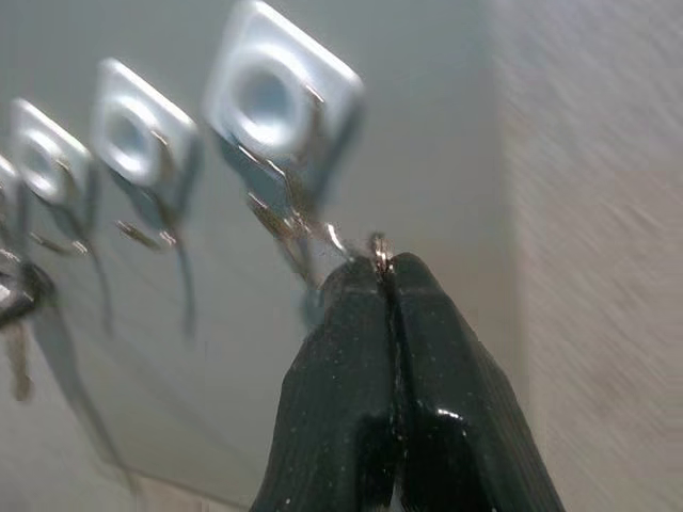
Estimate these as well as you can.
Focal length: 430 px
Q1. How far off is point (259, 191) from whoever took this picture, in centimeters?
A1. 14.5 centimeters

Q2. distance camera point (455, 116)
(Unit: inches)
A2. 4.3 inches

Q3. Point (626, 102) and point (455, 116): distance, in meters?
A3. 0.037 meters

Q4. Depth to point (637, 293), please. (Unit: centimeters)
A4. 10.9 centimeters

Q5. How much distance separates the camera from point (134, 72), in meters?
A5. 0.149 meters

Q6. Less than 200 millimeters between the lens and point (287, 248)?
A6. Yes

